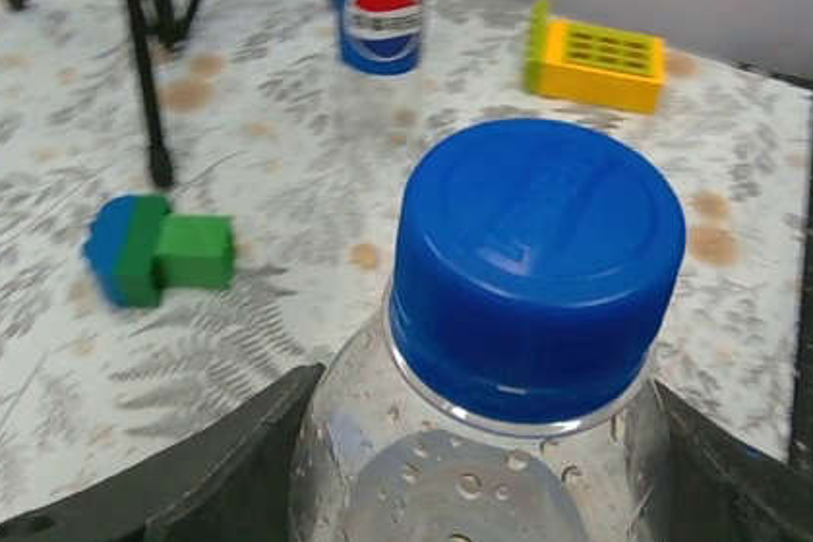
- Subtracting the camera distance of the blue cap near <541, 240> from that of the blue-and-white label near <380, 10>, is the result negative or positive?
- Positive.
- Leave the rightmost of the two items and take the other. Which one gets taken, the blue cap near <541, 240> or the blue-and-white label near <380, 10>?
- The blue-and-white label.
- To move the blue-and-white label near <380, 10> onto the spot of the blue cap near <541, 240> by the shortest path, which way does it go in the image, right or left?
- Right.
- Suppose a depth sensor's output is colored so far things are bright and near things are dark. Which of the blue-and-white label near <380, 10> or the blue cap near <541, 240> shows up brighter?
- The blue-and-white label.
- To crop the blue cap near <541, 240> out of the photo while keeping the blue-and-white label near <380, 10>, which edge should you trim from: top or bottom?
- Bottom.
